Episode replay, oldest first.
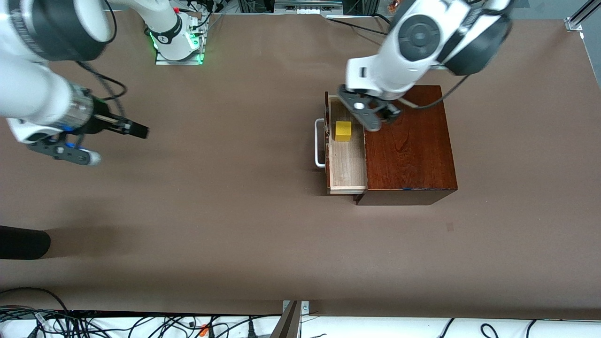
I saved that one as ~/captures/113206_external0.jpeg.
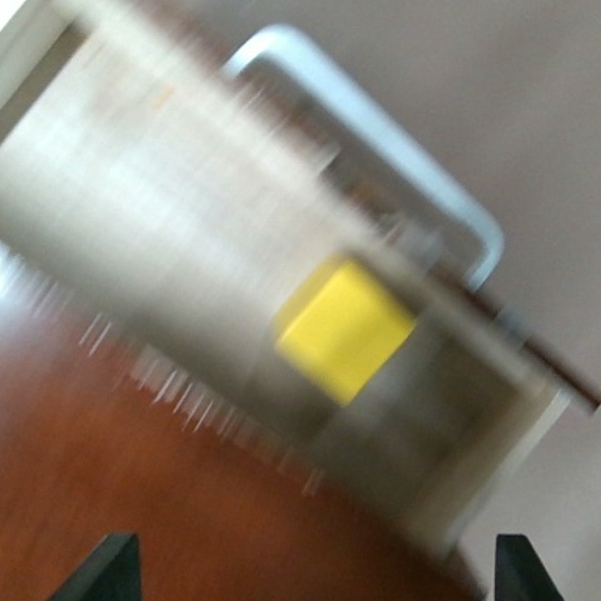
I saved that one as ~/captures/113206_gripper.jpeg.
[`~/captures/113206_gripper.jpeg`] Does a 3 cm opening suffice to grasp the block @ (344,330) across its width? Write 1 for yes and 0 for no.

0

